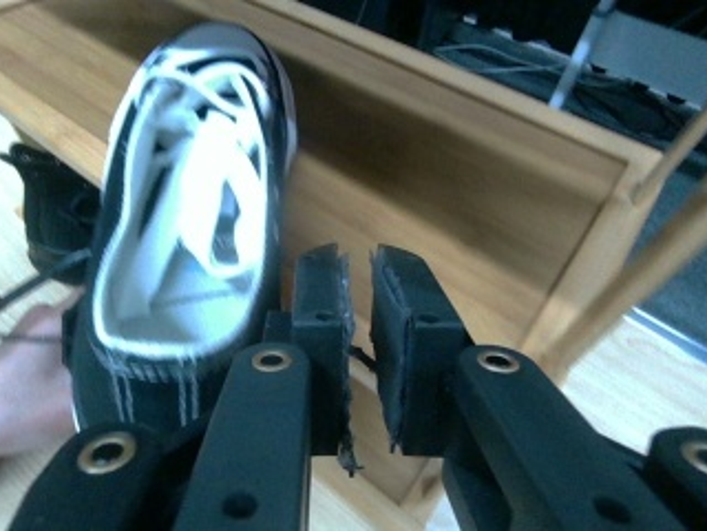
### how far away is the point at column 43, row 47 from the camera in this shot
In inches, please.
12.4 in

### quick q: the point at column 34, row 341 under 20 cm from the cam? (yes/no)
no

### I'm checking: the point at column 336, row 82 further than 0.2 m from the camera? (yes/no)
yes

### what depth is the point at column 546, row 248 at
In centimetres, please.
24.5 cm

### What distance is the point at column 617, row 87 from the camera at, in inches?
69.8 in

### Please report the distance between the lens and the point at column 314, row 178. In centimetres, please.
26.1 cm

